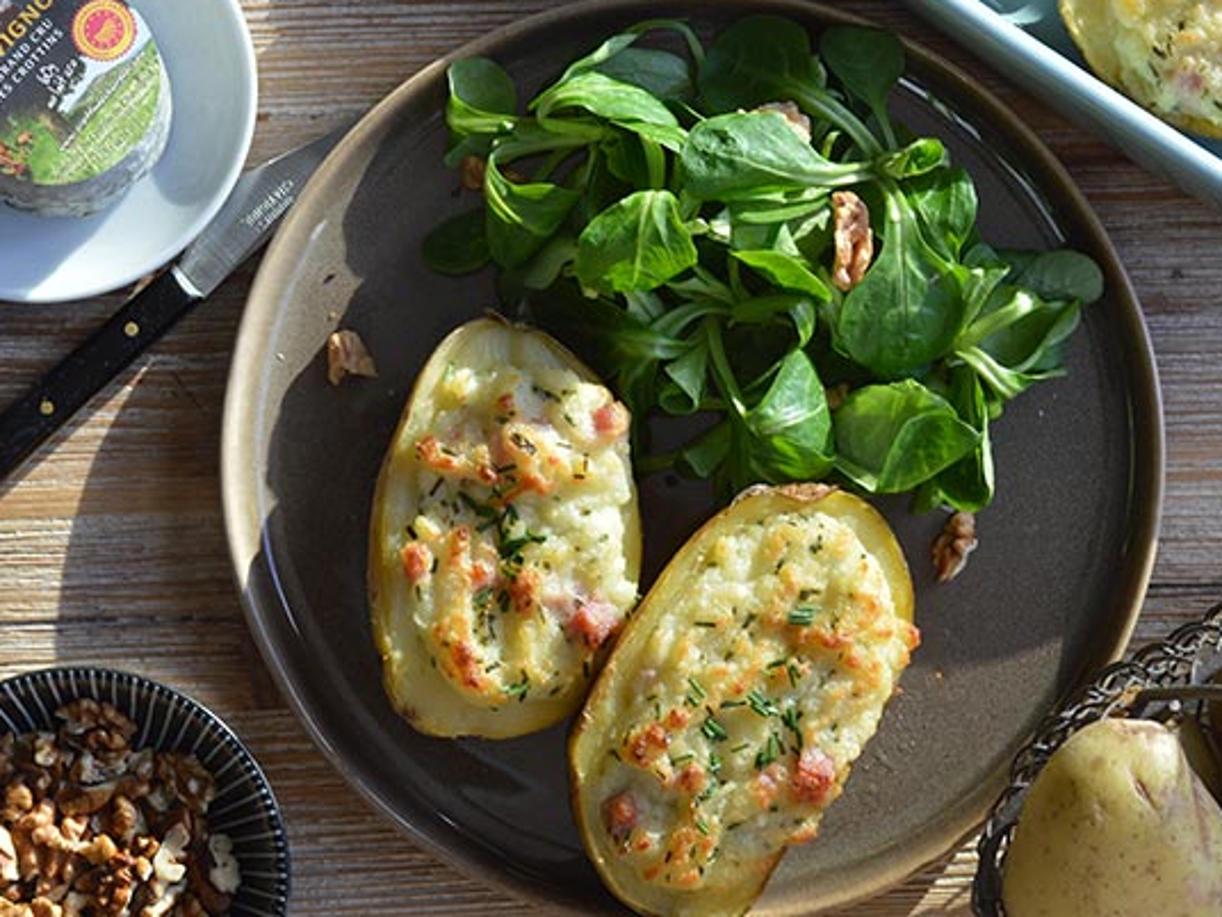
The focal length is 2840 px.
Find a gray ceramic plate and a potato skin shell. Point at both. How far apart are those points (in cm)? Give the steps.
Gray ceramic plate: at (970, 626), depth ~ 80.2 cm
Potato skin shell: at (630, 658), depth ~ 75.4 cm
Difference across the image ~ 9.5 cm
Depth difference = 80.2 - 75.4 = 4.8 cm
Distance = sqrt(difference across the image**2 + depth difference**2) = sqrt(9.5**2 + 4.8**2) = 10.6 cm
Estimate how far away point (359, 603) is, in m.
0.79
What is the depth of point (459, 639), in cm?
74.6
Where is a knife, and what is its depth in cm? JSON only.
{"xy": [28, 418], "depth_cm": 78.8}
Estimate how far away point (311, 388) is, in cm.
78.6
